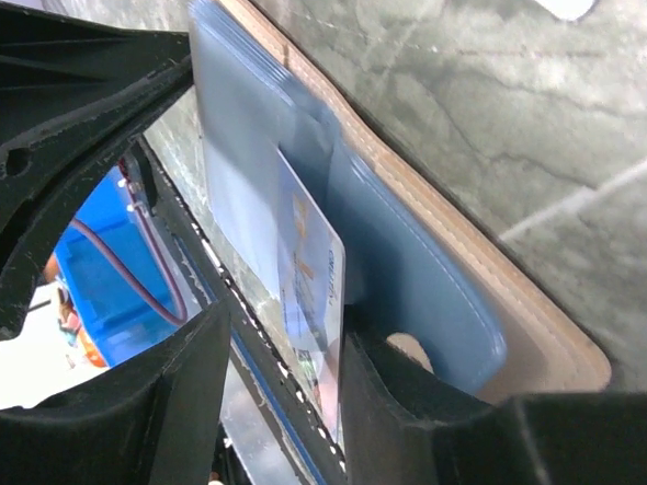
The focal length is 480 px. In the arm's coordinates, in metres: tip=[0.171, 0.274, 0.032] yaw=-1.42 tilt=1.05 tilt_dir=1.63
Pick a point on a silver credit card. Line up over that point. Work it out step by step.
Silver credit card: at (309, 266)
Where the gripper would land: (307, 300)
Error right in the picture ≈ 0.000 m
Error up in the picture ≈ 0.016 m
Picture right, in the arm's axes = (cos(yaw), sin(yaw)) = (cos(-1.42), sin(-1.42)) = (0.150, -0.989)
Picture up, in the arm's axes = (-sin(yaw), cos(yaw)) = (0.989, 0.150)
Move = error right * picture right + error up * picture up = 0.000 * (0.150, -0.989) + 0.016 * (0.989, 0.150) = (0.016, 0.002) m
New position = tip + move = (0.171, 0.274) + (0.016, 0.002) = (0.187, 0.276) m
Distance to move = sqrt(0.016^2 + 0.002^2) = 0.016 m
Lined up already (within 0.02 m)? 0.016 < 0.02, so yes
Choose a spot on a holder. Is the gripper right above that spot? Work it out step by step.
Holder: at (528, 343)
Where the gripper would land: (307, 300)
Error right in the picture ≈ 0.060 m
Error up in the picture ≈ 0.044 m (measured parallel to the ground, though from here the point appears below the landing spot)
Picture right, in the arm's axes = (cos(yaw), sin(yaw)) = (cos(-1.42), sin(-1.42)) = (0.150, -0.989)
Picture up, in the arm's axes = (-sin(yaw), cos(yaw)) = (0.989, 0.150)
Move = error right * picture right + error up * picture up = 0.060 * (0.150, -0.989) + 0.044 * (0.989, 0.150) = (0.053, -0.053) m
New position = tip + move = (0.171, 0.274) + (0.053, -0.053) = (0.224, 0.221) m
Distance to move = sqrt(0.053^2 + (-0.053)^2) = 0.075 m
Lined up (within 0.02 m)? 0.075 >= 0.02, so no
